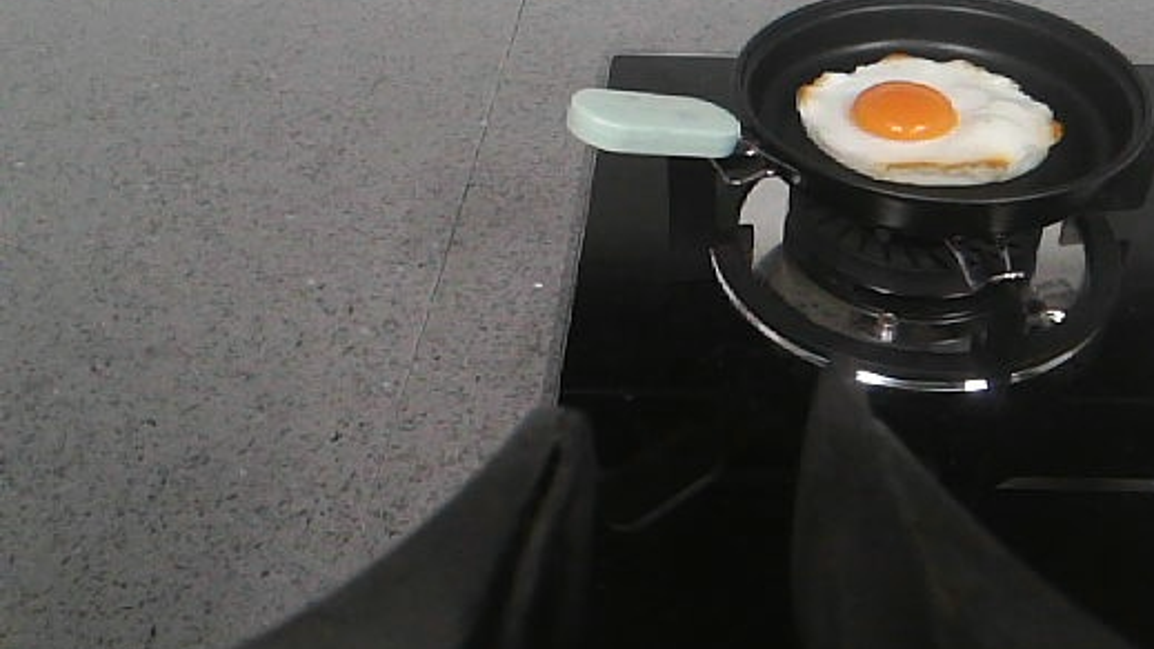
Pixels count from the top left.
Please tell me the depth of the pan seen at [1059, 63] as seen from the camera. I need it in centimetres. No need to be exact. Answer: Roughly 47 centimetres.
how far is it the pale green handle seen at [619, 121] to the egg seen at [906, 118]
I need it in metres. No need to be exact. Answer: Roughly 0.13 metres.
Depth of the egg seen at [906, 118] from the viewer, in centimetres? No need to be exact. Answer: Roughly 44 centimetres.
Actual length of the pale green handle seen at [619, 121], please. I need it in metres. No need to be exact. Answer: Roughly 0.06 metres.
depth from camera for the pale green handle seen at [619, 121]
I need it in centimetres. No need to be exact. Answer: Roughly 36 centimetres.
